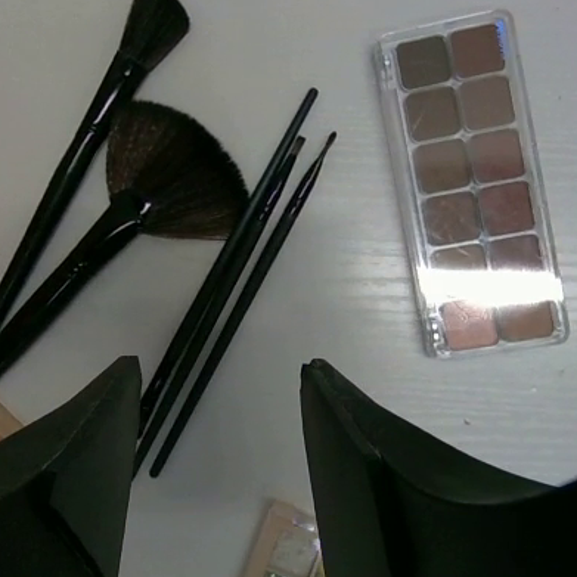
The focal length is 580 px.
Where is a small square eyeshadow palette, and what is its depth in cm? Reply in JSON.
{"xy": [453, 102], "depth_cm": 23.0}
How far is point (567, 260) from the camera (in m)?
0.226
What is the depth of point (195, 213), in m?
0.241
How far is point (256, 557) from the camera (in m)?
0.242
